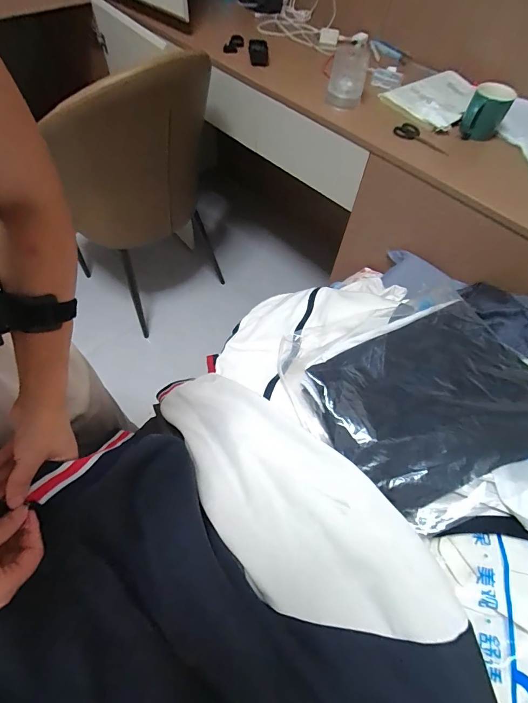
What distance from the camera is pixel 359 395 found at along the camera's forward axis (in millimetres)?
474

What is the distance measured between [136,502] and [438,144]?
0.979 m

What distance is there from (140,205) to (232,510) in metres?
0.892

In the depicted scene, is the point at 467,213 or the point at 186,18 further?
the point at 186,18

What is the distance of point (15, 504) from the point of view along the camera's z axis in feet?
1.168

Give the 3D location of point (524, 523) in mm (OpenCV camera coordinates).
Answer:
(292, 192, 387)

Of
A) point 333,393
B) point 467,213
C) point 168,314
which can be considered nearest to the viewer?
point 333,393

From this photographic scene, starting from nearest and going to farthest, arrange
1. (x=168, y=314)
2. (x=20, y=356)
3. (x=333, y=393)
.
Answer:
1. (x=20, y=356)
2. (x=333, y=393)
3. (x=168, y=314)

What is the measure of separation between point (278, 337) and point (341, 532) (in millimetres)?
350

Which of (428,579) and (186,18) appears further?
(186,18)

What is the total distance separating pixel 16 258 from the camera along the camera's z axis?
331mm

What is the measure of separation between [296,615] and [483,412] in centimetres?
34.0

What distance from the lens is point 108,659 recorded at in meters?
0.376

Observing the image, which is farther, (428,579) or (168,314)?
(168,314)

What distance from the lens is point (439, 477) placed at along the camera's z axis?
16.54 inches

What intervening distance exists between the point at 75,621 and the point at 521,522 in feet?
1.678

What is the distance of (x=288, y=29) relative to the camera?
1.063 m

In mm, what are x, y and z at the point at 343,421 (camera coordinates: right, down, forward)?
(102, 91, 448)

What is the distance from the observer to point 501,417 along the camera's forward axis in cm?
45.7

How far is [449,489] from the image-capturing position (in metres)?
0.417

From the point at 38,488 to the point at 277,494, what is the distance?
10.55 inches

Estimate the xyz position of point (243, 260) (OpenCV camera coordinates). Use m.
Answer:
(-0.108, -0.477, 1.803)

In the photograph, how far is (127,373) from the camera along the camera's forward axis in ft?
4.265
